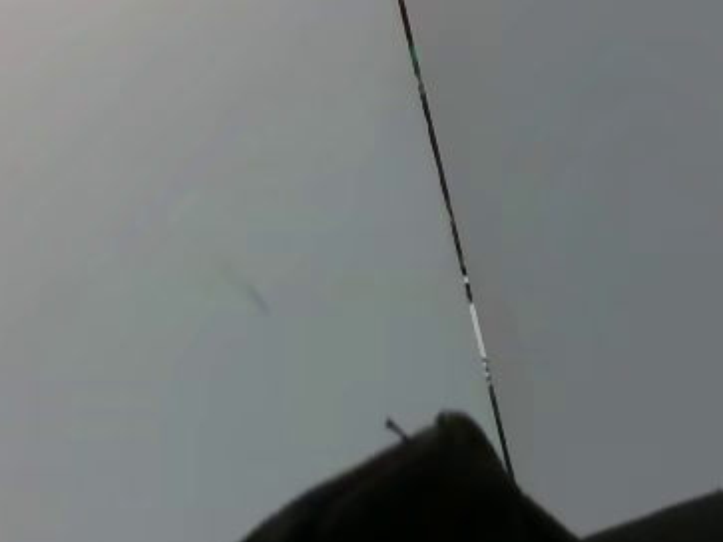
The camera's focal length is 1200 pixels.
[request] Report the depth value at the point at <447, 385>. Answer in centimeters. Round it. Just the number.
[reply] 92
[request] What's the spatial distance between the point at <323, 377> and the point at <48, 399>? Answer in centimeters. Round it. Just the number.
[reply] 20
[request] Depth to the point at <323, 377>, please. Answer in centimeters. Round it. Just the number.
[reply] 88
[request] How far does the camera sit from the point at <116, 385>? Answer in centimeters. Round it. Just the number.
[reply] 82
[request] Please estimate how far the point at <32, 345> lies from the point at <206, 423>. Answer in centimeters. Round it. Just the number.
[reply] 13
